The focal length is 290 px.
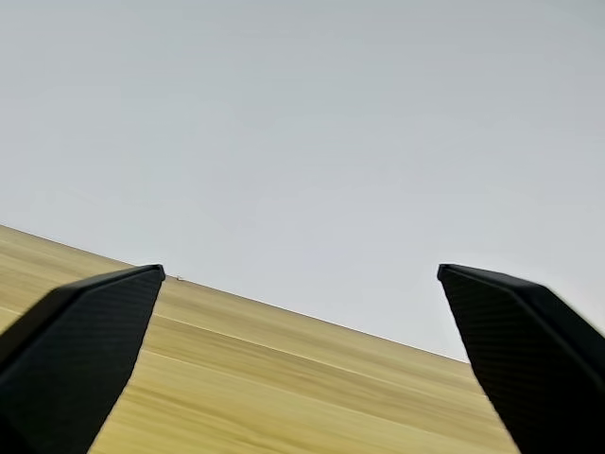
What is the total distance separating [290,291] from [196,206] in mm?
294

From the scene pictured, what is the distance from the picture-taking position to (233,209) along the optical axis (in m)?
0.65

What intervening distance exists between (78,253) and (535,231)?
40.55 inches

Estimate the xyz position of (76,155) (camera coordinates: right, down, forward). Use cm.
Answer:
(-52.0, -20.5, 65.9)

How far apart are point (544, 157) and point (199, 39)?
74.1 cm

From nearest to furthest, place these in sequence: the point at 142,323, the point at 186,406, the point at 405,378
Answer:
the point at 142,323
the point at 186,406
the point at 405,378

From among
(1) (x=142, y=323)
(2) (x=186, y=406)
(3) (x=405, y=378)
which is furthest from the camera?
(3) (x=405, y=378)

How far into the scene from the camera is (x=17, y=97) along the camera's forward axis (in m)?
0.65

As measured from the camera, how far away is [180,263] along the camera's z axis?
68.5 centimetres

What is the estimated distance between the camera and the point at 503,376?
0.07 metres

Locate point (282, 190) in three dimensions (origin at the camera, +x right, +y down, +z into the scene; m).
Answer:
(-0.045, -0.120, 0.634)

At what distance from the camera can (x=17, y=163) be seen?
2.207 ft

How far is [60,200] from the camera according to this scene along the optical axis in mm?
679

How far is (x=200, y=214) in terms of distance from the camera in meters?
0.66

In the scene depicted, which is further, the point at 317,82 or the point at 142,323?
the point at 317,82

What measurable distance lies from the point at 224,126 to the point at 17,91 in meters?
0.50

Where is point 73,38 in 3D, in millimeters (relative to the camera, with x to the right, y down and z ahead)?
(-503, -453, 618)

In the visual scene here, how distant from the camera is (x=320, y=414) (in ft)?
1.24

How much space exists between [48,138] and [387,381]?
894mm

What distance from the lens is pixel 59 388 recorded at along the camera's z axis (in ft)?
0.18

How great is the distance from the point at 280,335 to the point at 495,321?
0.53 metres

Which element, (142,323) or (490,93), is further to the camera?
(490,93)

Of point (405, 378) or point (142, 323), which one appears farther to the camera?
point (405, 378)
